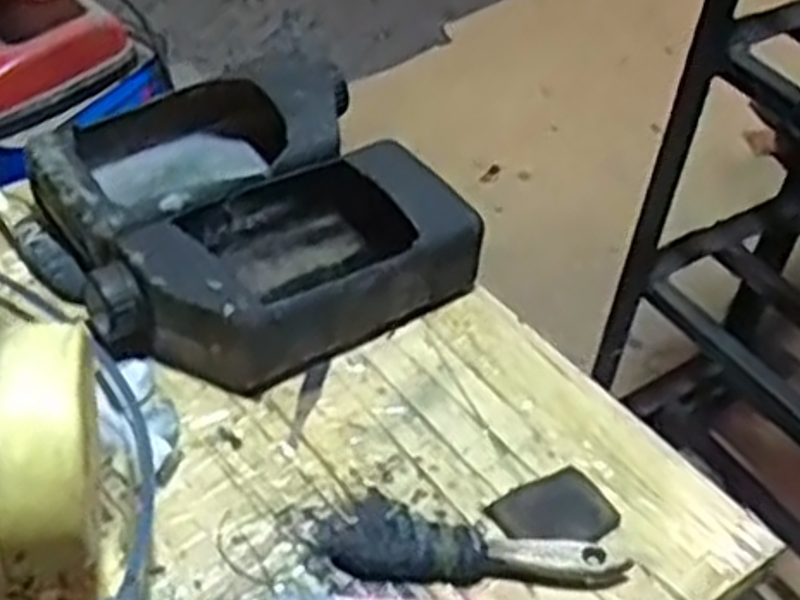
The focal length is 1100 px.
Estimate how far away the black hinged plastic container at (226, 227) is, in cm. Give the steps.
Endpoints: (95, 336), (436, 173)
Physical size ≈ 24.5 cm
Size in pixels = √((436 − 95)² + (336 − 173)²) = 378 px
Distance from the camera = focal length × physical size / size in pixels = 1100 × 24.5 / 378 = 71.3 cm
